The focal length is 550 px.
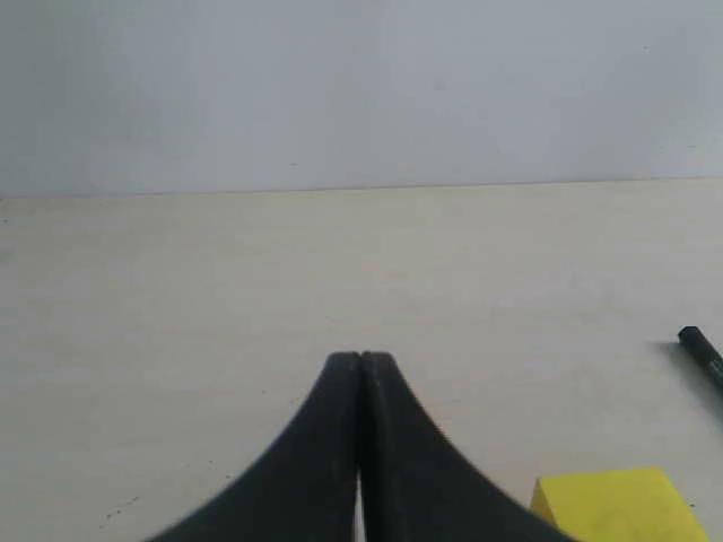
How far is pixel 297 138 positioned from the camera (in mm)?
650

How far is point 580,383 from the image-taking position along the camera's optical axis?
0.39 meters

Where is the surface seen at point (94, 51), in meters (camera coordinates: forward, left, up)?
(0.584, 0.276, 0.203)

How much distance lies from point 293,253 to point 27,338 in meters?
0.23

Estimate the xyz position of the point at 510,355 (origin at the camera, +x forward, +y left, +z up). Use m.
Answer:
(0.421, -0.114, -0.082)

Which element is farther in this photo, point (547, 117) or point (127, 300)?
point (547, 117)

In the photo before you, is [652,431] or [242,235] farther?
[242,235]

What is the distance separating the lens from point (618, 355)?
42.0cm

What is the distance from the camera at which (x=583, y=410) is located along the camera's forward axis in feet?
1.22

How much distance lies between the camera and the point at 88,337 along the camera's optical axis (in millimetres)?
443

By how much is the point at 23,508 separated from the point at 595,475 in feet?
1.00

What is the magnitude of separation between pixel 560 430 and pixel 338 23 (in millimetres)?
444

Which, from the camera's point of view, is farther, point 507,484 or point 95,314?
point 95,314

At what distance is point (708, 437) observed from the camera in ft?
1.15

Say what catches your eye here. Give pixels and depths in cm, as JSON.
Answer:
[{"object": "cube", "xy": [620, 504], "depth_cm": 24.7}]

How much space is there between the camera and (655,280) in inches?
20.04

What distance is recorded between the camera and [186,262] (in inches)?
21.31

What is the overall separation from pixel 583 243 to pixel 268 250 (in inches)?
12.63
